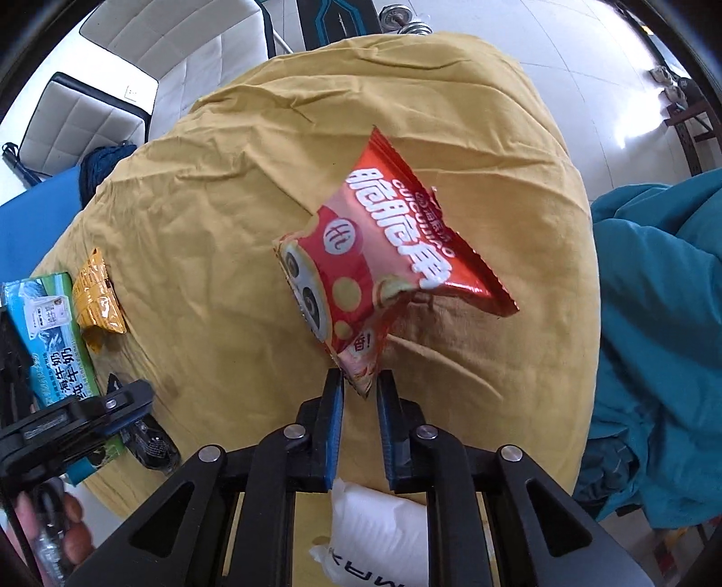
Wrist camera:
Query: which one closer to camera, the spot at pixel (533, 225) or the spot at pixel (384, 228)?
Result: The spot at pixel (384, 228)
Query: hey which is further back, the spot at pixel (367, 485) or the spot at pixel (558, 382)
Result: The spot at pixel (367, 485)
Query: Where along the depth axis is the spot at pixel (463, 333), counting from the camera?
Result: 0.12 metres
Query: Please tell me the depth of the spot at pixel (159, 435) as seen from the camera.
Result: 0.20 metres
Query: Distance from camera to the spot at pixel (409, 124): does it exceed 0.06 metres? Return a boolean.
Result: True
